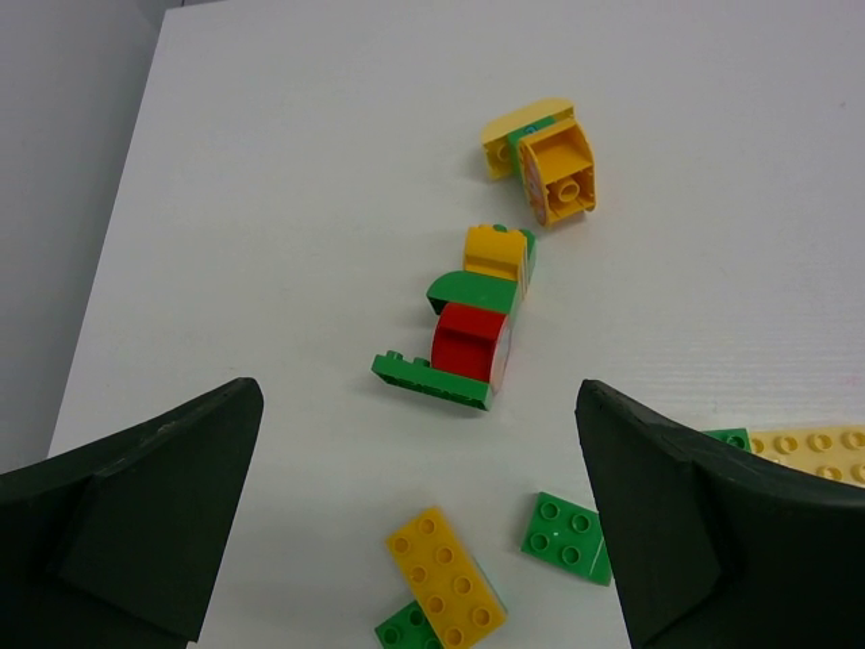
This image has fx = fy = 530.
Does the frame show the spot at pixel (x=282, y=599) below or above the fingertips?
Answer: below
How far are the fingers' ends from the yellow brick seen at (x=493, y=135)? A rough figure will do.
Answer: approx. 24 cm
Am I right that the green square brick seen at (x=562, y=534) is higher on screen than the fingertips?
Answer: no
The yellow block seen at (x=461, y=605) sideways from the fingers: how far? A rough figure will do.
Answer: right by 2 cm
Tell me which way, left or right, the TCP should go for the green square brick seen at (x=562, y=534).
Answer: right
